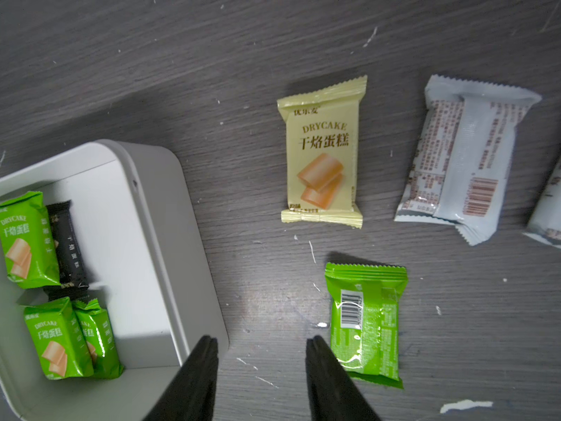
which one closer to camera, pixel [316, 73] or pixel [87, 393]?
Comparing how far pixel [316, 73] and pixel [87, 393] are from the camera, the nearer is pixel [316, 73].
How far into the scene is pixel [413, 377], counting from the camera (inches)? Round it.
Pixel [413, 377] is at a depth of 7 inches.
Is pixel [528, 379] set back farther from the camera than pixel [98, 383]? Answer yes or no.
No.
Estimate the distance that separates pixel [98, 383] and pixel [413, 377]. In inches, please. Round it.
The Euclidean distance from pixel [98, 383] to pixel [413, 377] measures 11 inches.
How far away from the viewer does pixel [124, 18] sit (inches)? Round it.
Along the camera's viewing axis, pixel [124, 18] is 7 inches out.
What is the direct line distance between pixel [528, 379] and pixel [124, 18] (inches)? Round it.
The straight-line distance between pixel [528, 379] and pixel [124, 18] is 15 inches.
